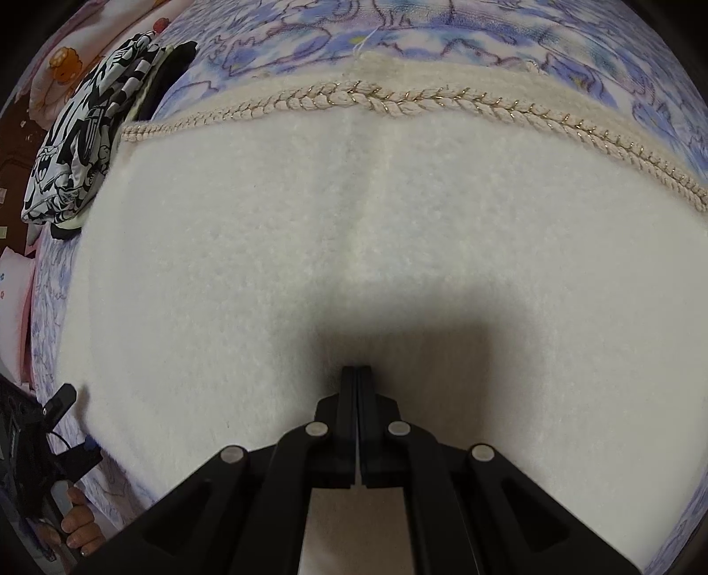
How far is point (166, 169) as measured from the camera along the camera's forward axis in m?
0.164

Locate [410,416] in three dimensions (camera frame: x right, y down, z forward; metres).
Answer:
(0.024, 0.049, 0.109)

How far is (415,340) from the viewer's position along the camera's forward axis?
111 millimetres

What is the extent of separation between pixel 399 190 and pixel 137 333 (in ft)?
0.672

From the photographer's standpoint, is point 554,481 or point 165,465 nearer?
point 554,481

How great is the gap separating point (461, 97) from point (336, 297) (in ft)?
0.425

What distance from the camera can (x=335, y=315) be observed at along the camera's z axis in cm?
12.0

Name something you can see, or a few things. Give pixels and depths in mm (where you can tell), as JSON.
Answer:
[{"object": "thick white fleece garment", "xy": [354, 221], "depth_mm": 121}, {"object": "pink cartoon pillow", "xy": [57, 71]}]

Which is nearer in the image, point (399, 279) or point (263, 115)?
point (399, 279)

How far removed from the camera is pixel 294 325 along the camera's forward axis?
0.408 ft

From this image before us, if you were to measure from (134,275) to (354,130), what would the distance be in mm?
192

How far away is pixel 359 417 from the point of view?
0.283ft

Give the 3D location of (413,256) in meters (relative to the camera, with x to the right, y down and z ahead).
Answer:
(0.025, -0.021, 0.114)

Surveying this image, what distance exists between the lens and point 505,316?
0.339ft

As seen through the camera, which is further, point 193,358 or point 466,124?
point 193,358

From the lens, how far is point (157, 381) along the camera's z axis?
0.149 m

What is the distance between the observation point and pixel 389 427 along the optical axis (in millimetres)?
77

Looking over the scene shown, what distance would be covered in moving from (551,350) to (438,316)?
0.183 feet
